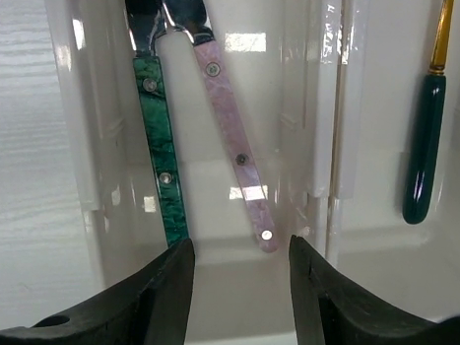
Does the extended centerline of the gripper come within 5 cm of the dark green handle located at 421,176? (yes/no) No
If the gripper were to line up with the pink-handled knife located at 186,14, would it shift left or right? Left
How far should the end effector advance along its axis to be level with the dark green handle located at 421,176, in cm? 6.4 cm
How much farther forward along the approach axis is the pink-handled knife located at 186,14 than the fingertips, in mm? 92 mm
